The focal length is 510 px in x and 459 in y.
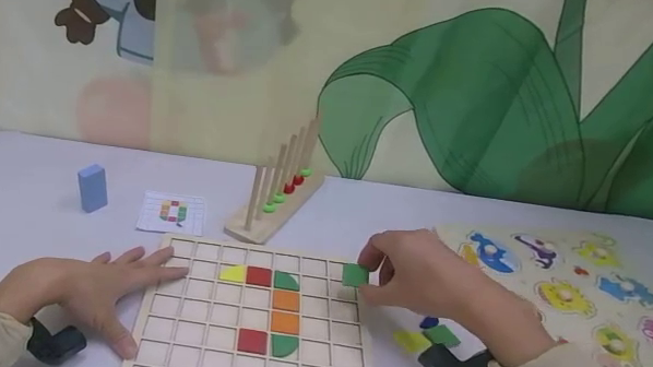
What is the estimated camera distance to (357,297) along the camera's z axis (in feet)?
1.781

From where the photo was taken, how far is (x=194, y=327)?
0.464 metres

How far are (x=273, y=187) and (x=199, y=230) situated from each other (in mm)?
110

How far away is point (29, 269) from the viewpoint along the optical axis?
1.173 feet

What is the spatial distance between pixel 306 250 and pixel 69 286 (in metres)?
0.278

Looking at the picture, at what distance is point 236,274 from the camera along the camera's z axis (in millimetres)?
531

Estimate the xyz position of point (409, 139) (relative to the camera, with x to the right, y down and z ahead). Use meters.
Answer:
(0.101, -0.062, 0.715)

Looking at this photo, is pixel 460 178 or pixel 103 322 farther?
pixel 460 178

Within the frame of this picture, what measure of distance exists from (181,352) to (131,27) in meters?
0.424

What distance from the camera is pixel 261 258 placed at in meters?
0.563

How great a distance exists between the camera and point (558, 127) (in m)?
0.720

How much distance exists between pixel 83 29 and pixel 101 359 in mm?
432

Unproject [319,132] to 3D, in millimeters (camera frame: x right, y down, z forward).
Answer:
(-11, -73, 700)

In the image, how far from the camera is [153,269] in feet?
1.620

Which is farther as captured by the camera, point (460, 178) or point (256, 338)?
point (460, 178)

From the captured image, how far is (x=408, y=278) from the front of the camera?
1.497 ft

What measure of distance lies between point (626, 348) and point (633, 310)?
2.64 inches

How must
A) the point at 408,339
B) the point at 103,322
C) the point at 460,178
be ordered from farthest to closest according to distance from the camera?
1. the point at 460,178
2. the point at 408,339
3. the point at 103,322

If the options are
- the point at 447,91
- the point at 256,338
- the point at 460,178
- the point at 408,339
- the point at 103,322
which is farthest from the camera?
the point at 460,178

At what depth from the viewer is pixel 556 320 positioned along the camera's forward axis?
590mm

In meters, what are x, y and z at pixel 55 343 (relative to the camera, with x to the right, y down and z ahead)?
(-0.219, 0.146, 0.377)

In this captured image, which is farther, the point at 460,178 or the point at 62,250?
the point at 460,178

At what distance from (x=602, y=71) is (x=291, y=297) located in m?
0.451
